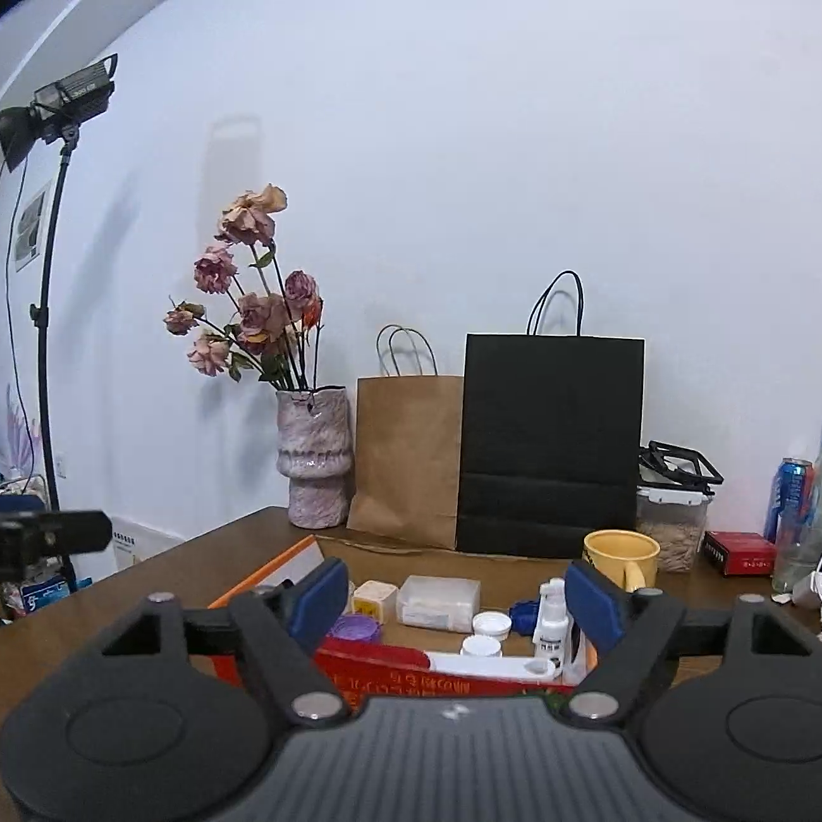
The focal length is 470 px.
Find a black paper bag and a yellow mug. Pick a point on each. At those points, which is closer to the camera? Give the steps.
Black paper bag: at (552, 409), depth ≈ 63.4 cm
Yellow mug: at (633, 575), depth ≈ 48.0 cm
Comparison: 48.0 < 63.4
Closer to the camera: yellow mug
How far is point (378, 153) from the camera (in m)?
0.750
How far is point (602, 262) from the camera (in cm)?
67.7
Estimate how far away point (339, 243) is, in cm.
80.6
